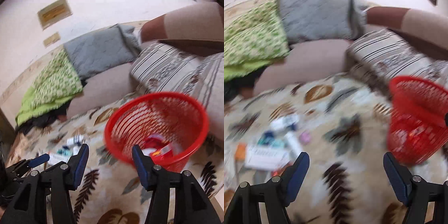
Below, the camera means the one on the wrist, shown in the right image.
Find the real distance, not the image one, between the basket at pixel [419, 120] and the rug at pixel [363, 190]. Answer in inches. 7.1 inches
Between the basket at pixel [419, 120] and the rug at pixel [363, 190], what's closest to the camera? The basket
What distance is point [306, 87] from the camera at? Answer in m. 0.563 metres
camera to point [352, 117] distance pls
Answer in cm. 40.8 centimetres
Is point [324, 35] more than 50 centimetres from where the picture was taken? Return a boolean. True
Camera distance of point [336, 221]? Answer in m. 0.163 metres
